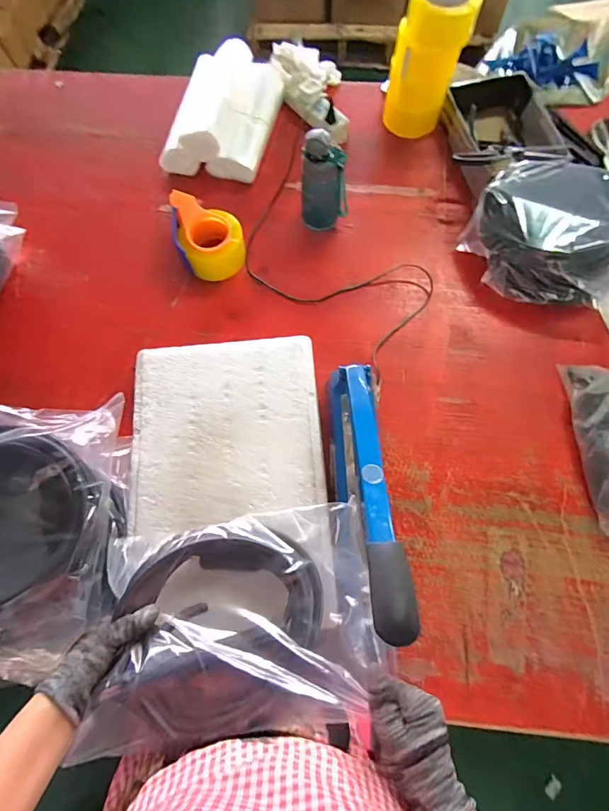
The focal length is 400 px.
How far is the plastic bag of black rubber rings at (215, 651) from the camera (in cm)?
46.6
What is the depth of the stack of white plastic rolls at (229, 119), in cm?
84.1
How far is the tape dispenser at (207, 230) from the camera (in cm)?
75.7
